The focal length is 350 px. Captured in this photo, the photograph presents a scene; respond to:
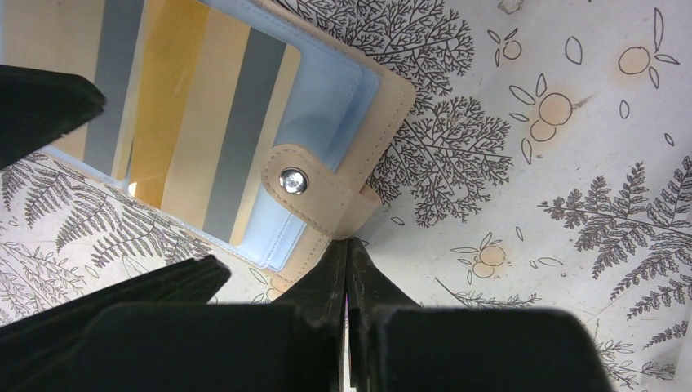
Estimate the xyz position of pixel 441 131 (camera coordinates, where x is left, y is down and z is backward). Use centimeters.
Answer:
(-3.3, -2.4, -12.5)

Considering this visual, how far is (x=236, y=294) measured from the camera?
17.8 centimetres

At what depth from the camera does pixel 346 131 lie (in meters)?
0.12

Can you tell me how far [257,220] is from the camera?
0.475 feet

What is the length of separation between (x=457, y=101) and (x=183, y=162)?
0.10 metres

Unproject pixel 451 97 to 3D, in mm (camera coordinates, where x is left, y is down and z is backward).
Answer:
(-35, -35, -120)

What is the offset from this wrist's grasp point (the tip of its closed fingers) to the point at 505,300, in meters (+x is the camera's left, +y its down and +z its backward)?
(-0.068, 0.025, -0.002)

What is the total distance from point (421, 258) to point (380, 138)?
0.06m

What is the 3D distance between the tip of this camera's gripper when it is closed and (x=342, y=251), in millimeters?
31

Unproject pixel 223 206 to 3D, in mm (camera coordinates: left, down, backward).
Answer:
(51, 3, -144)

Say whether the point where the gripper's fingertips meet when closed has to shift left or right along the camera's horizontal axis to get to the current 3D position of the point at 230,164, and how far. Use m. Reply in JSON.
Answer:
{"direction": "left", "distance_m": 0.044}

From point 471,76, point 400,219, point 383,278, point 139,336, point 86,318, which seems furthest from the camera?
point 400,219

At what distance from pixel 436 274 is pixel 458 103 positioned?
0.07m

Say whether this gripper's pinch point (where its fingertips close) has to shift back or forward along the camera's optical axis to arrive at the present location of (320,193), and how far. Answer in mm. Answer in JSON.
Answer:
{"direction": "back", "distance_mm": 29}

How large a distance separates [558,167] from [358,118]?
0.238ft

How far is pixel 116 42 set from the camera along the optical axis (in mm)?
125

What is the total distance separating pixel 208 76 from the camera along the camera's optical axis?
12.2cm

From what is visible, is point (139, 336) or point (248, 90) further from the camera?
point (248, 90)

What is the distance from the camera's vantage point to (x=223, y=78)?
0.12m

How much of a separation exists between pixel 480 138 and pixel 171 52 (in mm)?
111

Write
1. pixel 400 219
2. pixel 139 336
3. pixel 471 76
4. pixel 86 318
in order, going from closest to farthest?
pixel 139 336 → pixel 86 318 → pixel 471 76 → pixel 400 219

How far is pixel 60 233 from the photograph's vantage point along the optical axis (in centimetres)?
18.2

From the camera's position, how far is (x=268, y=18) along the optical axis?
116 millimetres

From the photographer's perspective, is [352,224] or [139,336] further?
[352,224]

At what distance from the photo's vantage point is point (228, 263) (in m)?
0.17

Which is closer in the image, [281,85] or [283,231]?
[281,85]

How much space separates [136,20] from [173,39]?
16mm
